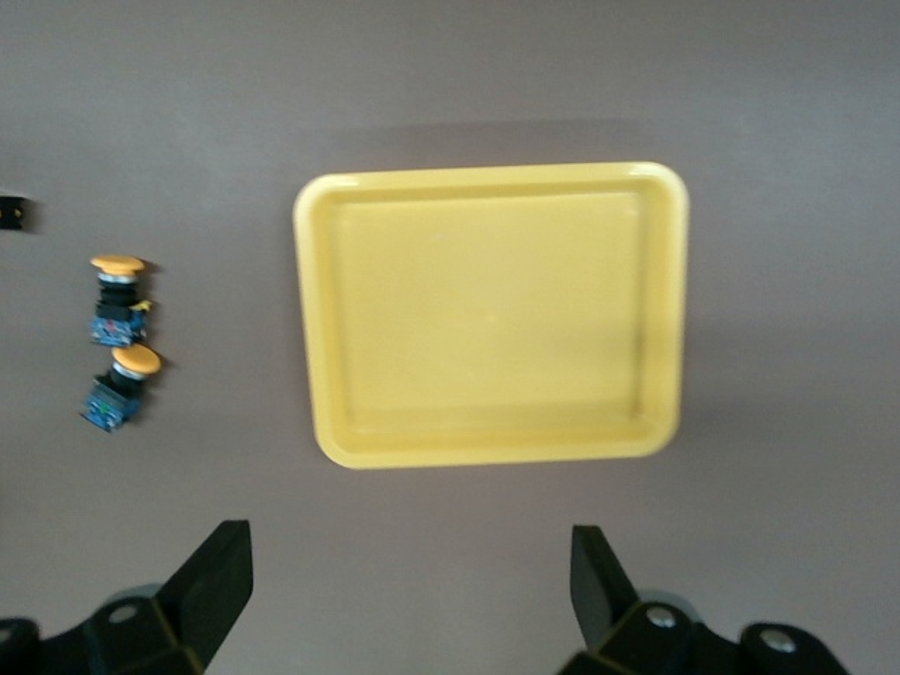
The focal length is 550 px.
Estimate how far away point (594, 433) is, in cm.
52.3
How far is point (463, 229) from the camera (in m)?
0.489
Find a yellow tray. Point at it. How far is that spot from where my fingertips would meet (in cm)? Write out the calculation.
Where the fingertips would meet: at (417, 537), depth ≈ 16.4 cm
Yellow tray: at (495, 310), depth ≈ 50.5 cm
Forward = object depth − fingertip depth = 50.5 − 16.4 = 34.1 cm
Right of the fingertips ≈ 5.0 cm
Down from the fingertips ≈ -8.7 cm
Straight-line distance = √(forward² + right² + down²) = √(34.1² + 5.0² + (-8.7)²) = 35.5 cm
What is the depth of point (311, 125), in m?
0.470
